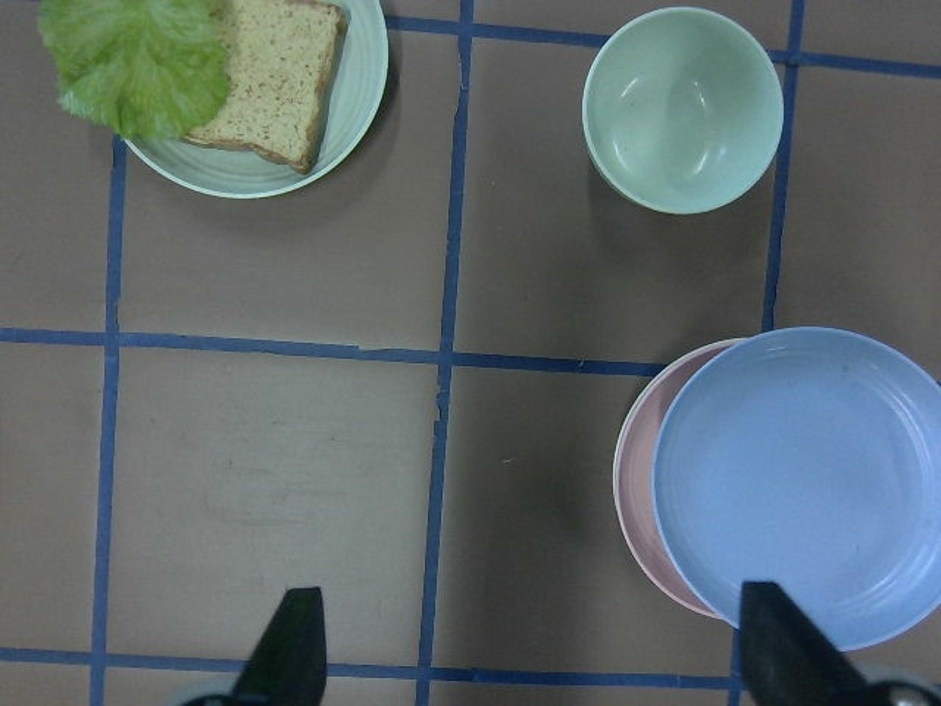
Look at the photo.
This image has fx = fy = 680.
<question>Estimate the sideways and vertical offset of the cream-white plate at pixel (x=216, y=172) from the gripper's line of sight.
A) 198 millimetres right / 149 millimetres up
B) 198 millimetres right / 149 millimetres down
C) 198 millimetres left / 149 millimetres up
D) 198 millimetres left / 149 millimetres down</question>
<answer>C</answer>
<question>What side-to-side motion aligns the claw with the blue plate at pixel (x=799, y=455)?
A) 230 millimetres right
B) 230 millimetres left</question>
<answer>A</answer>
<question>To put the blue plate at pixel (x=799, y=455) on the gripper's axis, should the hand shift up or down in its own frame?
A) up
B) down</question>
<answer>B</answer>
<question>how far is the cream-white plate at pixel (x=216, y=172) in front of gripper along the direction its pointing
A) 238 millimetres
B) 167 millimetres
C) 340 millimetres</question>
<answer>C</answer>
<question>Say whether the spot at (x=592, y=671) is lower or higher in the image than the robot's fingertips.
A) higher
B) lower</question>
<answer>B</answer>
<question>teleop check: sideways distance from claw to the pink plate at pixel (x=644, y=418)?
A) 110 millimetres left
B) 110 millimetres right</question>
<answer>B</answer>
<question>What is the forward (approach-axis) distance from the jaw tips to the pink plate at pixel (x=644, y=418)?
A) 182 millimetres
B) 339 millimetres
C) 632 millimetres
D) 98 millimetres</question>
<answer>B</answer>
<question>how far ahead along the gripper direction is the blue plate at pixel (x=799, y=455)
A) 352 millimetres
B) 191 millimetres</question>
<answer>A</answer>
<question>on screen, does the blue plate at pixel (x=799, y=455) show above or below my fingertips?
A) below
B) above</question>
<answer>B</answer>
